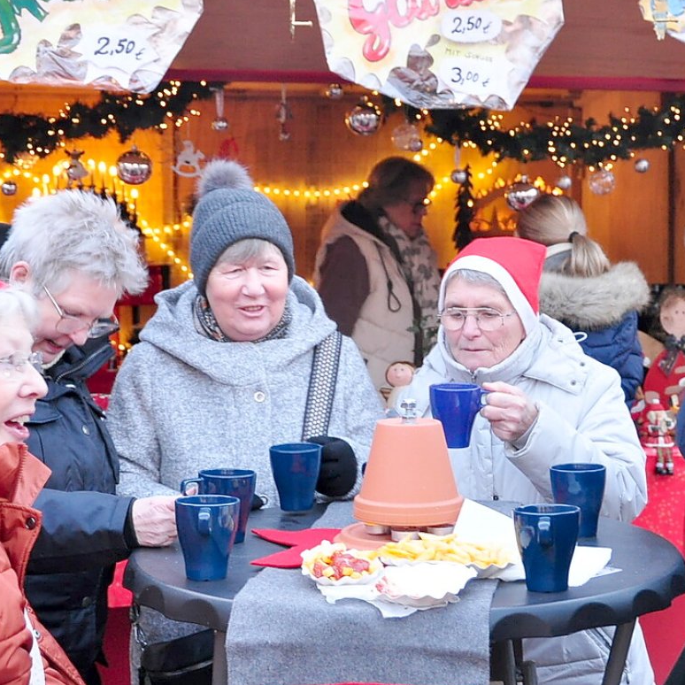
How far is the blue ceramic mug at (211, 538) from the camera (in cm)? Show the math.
Edge pixels: (207, 494), (207, 581)
Real size ≈ 14.5 cm
Size in pixels = 581 - 494 = 87 px
Focal length ≈ 1130 px
Depth = focal length · real size / size in pixels = 1130 · 14.5 / 87 = 188.3 cm
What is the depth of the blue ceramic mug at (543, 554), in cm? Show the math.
Edge pixels: (545, 504), (545, 593)
Real size ≈ 14.5 cm
Size in pixels = 593 - 504 = 89 px
Depth = focal length · real size / size in pixels = 1130 · 14.5 / 89 = 184.1 cm
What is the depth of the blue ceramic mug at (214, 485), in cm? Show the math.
Edge pixels: (182, 493), (255, 494)
Real size ≈ 13.7 cm
Size in pixels = √((255 - 182)² + (494 - 493)²) = 73 px
Depth = focal length · real size / size in pixels = 1130 · 13.7 / 73 = 212.1 cm
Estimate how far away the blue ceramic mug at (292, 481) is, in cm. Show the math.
Edge pixels: (295, 442), (295, 512)
Real size ≈ 14.7 cm
Size in pixels = 512 - 442 = 70 px
Depth = focal length · real size / size in pixels = 1130 · 14.7 / 70 = 237.3 cm
